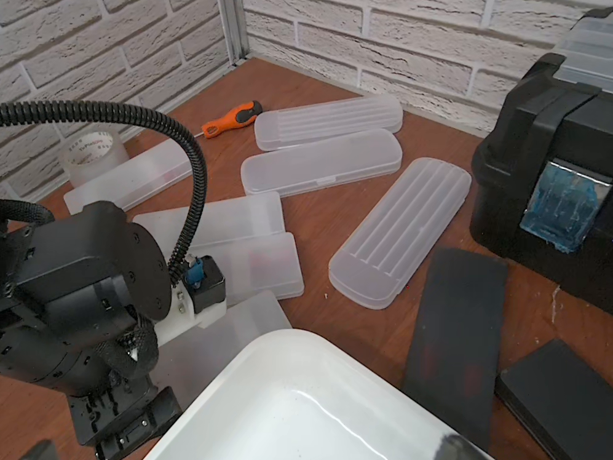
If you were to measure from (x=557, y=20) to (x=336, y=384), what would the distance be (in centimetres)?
46.0

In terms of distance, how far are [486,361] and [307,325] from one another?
6.40 inches

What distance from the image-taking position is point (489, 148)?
1.355ft

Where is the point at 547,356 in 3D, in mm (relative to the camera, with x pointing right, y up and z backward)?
(198, -99, -378)

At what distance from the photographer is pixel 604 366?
39.7cm

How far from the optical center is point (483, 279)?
43.5 cm

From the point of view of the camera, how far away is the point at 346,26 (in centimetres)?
70.2

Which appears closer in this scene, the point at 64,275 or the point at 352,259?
the point at 64,275

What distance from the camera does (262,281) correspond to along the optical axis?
45.7 cm

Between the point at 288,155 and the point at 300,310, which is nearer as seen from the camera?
the point at 300,310

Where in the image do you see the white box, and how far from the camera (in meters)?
(257, 350), 0.350 meters

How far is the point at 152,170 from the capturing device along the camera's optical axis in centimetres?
58.5

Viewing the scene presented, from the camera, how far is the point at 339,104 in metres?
0.664

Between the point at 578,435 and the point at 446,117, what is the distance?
1.472 feet

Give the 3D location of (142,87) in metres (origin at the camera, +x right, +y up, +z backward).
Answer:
(-0.317, 0.256, -0.758)

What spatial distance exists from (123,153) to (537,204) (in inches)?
21.56

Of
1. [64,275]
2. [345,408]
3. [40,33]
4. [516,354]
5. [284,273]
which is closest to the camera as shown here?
[64,275]

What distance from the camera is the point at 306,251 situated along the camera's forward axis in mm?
500
